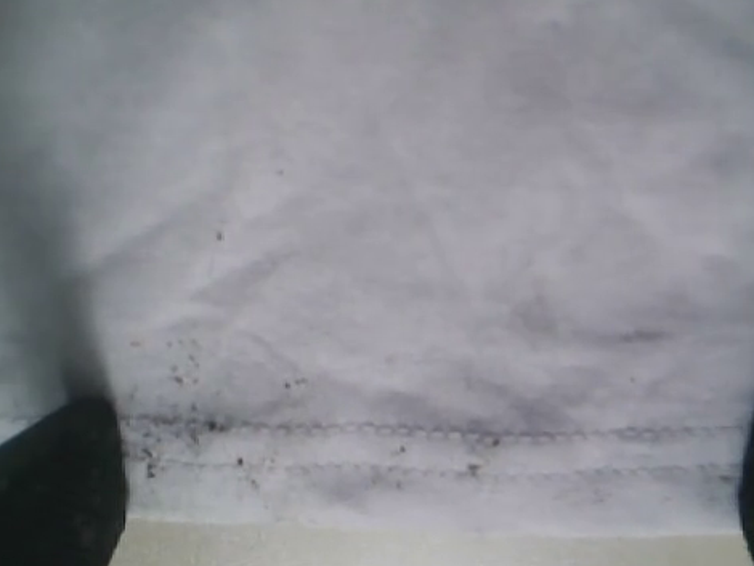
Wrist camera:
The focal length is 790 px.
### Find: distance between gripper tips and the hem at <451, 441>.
0.005 m away.

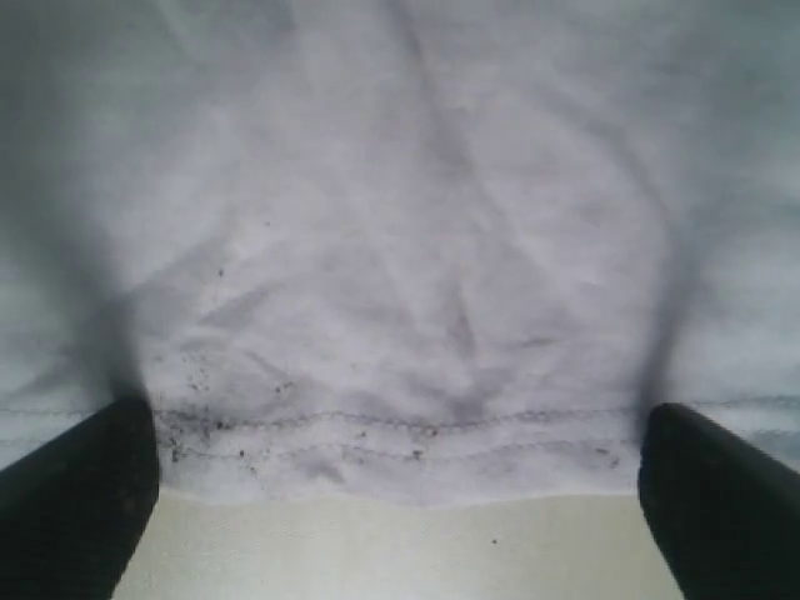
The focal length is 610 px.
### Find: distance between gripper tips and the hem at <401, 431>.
0.004 m away.

